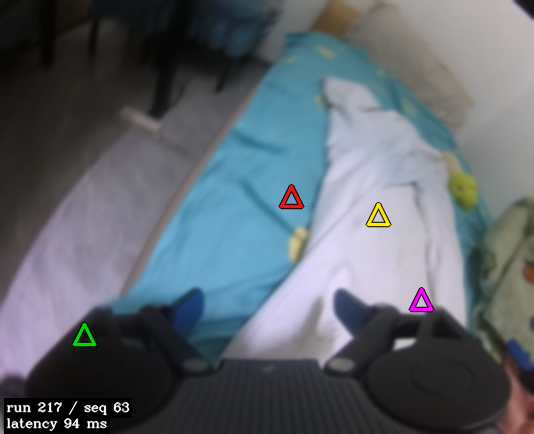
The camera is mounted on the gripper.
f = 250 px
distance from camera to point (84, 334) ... 6.7 cm
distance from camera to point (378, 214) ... 32.2 cm
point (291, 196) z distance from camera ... 27.5 cm
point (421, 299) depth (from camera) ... 29.2 cm
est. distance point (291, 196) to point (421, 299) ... 23.0 cm
